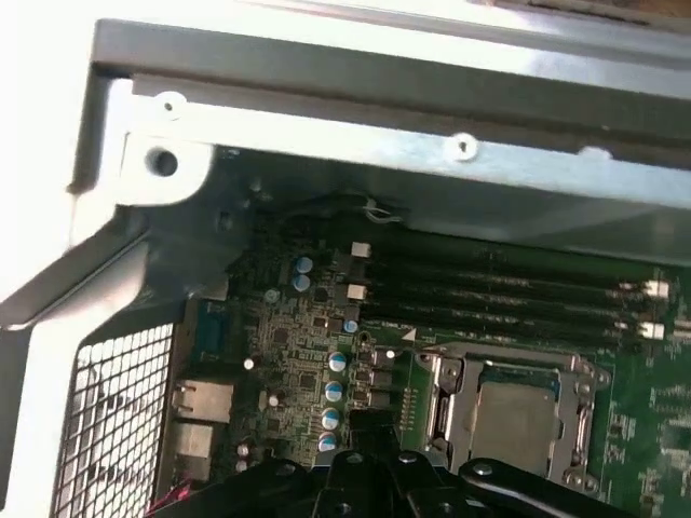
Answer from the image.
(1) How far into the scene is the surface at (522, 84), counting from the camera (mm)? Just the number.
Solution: 72
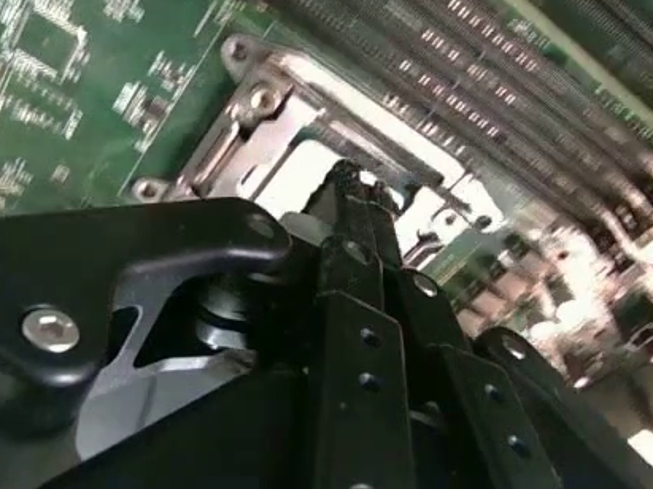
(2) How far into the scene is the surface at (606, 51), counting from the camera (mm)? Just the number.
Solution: 172
